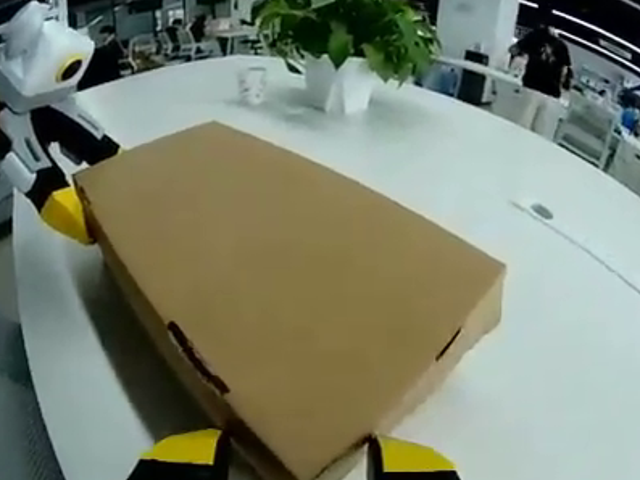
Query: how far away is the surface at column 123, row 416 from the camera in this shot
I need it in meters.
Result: Approx. 0.166 m
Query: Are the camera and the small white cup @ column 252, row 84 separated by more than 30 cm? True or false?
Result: True
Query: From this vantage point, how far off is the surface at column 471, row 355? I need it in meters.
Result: Approx. 0.229 m
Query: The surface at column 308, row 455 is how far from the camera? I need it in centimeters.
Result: Approx. 8.3 cm
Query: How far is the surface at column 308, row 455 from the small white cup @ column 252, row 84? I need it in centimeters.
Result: Approx. 73.8 cm
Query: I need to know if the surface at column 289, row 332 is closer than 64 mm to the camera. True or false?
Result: False
